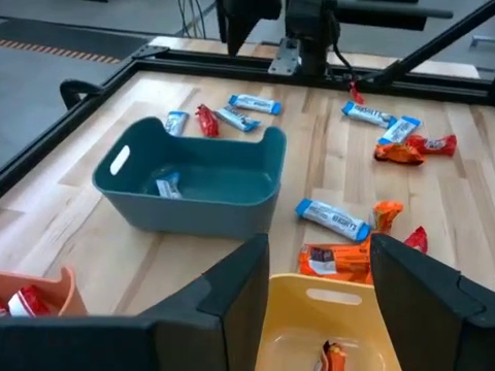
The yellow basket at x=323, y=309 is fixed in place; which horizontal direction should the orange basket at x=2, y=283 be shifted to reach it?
right
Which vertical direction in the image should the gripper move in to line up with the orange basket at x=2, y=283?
down
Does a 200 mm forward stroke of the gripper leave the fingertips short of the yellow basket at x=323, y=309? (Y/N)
N
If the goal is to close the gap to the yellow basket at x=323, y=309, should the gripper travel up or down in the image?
down
